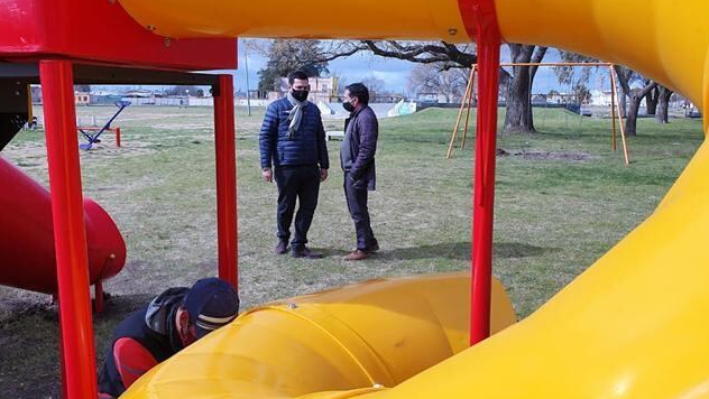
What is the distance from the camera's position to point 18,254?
438cm

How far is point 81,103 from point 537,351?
117 feet

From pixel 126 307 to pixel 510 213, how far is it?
4.62 metres

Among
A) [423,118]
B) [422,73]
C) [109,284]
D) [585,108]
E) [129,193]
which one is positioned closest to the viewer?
[109,284]

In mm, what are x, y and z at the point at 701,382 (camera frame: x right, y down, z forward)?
(348, 184, 718)

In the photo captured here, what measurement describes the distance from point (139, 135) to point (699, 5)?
19132mm

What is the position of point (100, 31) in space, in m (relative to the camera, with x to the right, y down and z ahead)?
(-0.69, -0.46, 1.97)

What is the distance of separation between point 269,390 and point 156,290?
3.72 meters

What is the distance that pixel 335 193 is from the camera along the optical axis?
9528 millimetres

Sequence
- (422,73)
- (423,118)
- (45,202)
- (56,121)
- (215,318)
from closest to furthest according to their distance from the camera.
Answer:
(56,121)
(215,318)
(45,202)
(423,118)
(422,73)

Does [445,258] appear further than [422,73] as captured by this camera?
No

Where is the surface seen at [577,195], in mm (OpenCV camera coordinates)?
(2941, -52, 9459)

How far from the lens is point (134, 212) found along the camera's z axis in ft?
26.9

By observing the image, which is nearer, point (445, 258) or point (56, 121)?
point (56, 121)

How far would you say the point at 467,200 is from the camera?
9099mm

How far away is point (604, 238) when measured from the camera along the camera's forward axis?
6.96m

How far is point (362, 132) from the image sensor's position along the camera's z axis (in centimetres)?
634

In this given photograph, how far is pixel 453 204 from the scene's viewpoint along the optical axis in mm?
8797

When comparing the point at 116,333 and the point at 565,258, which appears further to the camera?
the point at 565,258

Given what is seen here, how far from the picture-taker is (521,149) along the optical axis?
1608 cm

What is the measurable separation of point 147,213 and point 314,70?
76.1ft

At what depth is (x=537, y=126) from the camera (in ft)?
86.9

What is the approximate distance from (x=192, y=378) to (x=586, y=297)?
4.16ft
